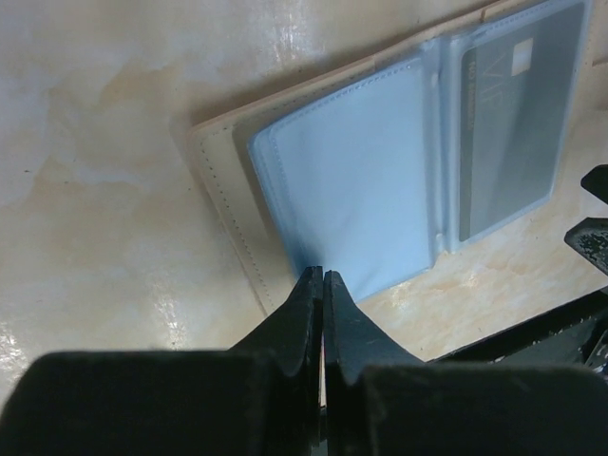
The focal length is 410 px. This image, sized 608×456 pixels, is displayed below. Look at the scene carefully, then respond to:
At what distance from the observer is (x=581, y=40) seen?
0.497 feet

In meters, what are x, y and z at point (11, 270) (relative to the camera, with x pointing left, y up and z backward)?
(0.081, -0.012, -0.116)

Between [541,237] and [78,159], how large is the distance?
9.01 inches

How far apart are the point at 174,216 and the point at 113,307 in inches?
1.50

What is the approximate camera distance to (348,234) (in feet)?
0.497

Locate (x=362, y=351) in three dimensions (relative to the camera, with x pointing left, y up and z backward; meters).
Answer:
(-0.011, -0.023, -0.076)

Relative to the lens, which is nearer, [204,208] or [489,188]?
[204,208]

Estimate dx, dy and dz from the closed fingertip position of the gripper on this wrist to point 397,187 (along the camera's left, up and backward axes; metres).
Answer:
(-0.028, 0.034, -0.001)

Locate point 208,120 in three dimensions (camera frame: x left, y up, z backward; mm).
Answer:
(27, 30, -116)

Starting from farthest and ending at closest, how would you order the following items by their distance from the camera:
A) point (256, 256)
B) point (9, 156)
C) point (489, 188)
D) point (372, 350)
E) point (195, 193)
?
point (489, 188)
point (256, 256)
point (195, 193)
point (9, 156)
point (372, 350)

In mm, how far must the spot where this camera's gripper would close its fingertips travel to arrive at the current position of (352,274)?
20

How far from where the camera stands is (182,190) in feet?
0.407

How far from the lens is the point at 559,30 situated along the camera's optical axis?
5.61 inches

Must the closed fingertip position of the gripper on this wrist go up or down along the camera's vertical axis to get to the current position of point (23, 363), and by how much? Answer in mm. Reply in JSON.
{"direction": "down", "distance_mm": 24}

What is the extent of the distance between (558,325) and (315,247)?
0.268 meters

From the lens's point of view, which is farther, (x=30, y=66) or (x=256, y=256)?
(x=256, y=256)

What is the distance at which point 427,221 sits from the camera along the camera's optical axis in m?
0.168

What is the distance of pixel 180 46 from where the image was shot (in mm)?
103

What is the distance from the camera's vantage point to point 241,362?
0.033m

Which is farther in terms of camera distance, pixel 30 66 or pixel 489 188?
pixel 489 188

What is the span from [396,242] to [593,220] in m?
0.074

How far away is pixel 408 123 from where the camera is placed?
0.137 metres

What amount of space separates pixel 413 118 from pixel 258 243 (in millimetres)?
68

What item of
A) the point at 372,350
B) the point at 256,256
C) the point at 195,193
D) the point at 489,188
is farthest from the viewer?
the point at 489,188

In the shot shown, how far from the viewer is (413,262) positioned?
0.178 metres

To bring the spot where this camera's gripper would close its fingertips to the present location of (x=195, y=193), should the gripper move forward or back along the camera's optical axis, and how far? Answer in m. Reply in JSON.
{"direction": "back", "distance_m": 0.023}

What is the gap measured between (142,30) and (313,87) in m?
0.047
